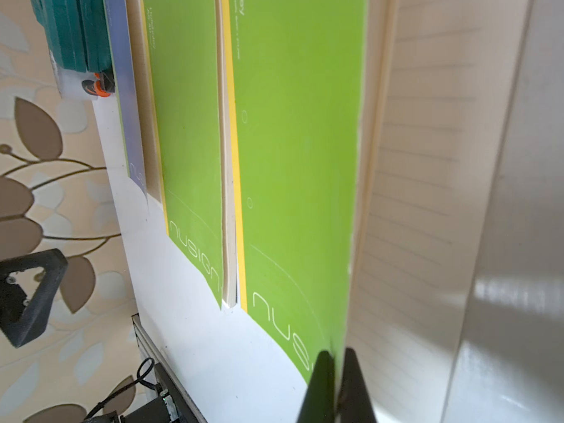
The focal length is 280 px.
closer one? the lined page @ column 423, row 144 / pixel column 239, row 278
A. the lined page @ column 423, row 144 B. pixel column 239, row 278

A

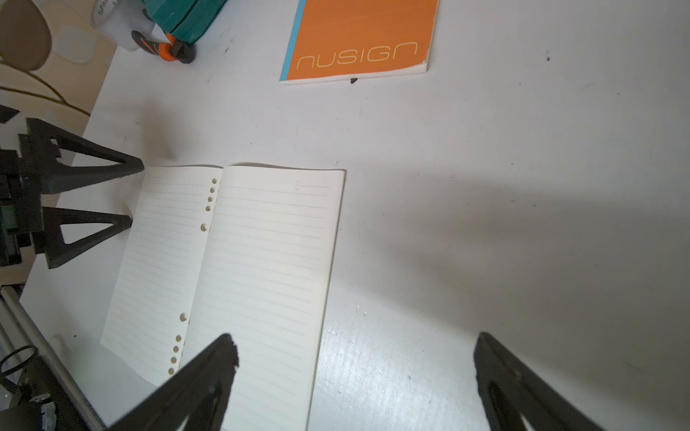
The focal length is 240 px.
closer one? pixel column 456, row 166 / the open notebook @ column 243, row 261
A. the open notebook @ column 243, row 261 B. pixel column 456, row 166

B

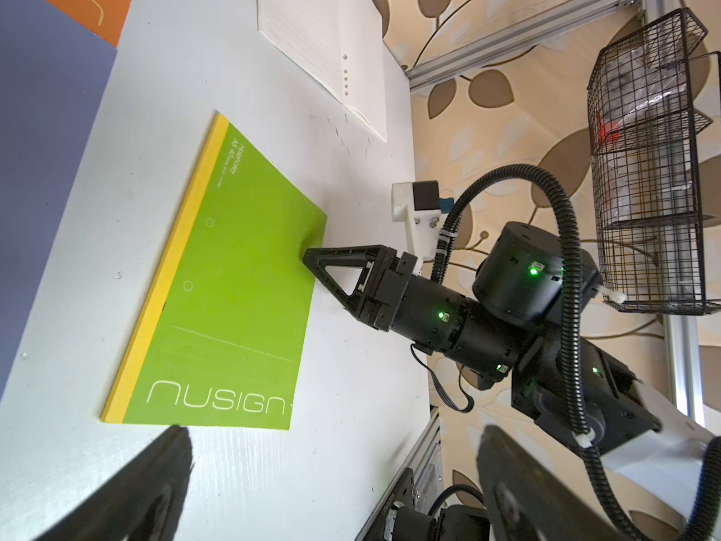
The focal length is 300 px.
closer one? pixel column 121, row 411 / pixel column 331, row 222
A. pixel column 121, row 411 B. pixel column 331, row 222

A

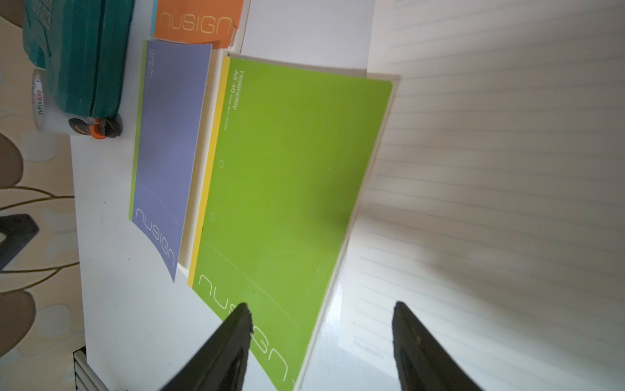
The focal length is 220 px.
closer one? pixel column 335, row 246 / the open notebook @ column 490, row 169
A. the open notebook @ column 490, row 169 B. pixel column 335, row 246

A

